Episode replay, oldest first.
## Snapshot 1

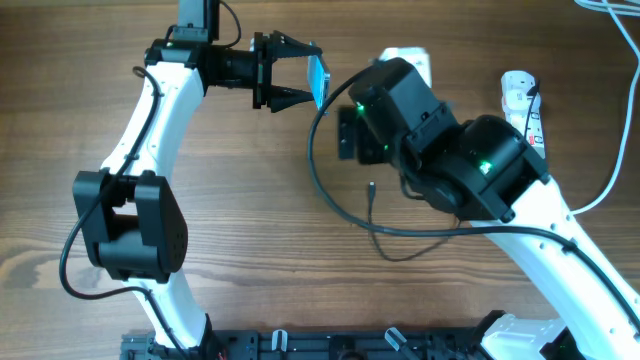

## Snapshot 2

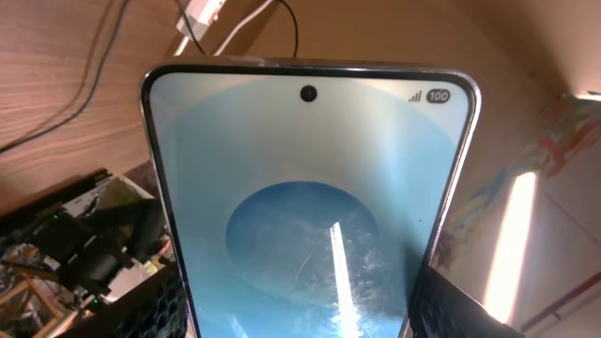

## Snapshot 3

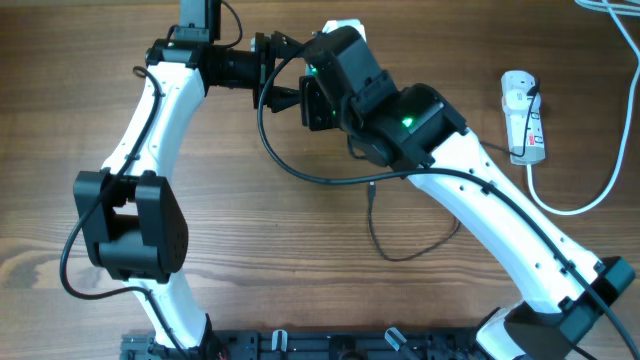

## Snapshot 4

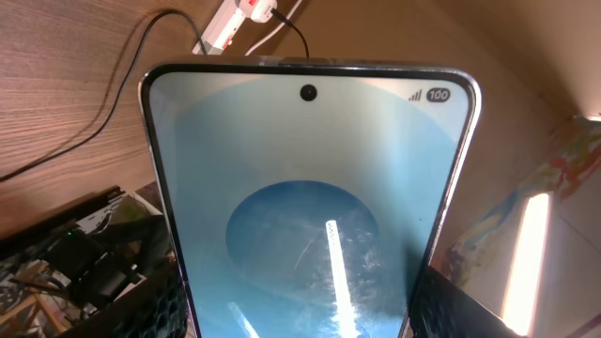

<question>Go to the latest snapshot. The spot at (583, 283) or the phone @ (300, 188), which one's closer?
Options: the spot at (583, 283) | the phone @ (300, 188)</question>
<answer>the phone @ (300, 188)</answer>
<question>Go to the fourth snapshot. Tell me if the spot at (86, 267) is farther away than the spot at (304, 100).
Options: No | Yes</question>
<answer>Yes</answer>
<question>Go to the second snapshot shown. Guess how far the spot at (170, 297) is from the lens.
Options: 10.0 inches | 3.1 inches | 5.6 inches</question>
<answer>3.1 inches</answer>
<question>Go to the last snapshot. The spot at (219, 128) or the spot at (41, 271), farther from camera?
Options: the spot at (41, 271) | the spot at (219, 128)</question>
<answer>the spot at (41, 271)</answer>
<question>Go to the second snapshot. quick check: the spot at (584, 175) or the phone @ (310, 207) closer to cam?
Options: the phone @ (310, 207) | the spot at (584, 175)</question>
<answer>the phone @ (310, 207)</answer>
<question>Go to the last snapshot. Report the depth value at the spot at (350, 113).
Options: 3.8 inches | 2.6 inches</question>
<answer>2.6 inches</answer>
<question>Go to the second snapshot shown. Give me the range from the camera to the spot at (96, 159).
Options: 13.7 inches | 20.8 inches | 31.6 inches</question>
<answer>20.8 inches</answer>
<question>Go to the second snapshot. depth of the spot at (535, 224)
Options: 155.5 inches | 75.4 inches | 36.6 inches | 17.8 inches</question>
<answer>75.4 inches</answer>
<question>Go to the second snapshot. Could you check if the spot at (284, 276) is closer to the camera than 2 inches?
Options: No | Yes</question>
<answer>No</answer>
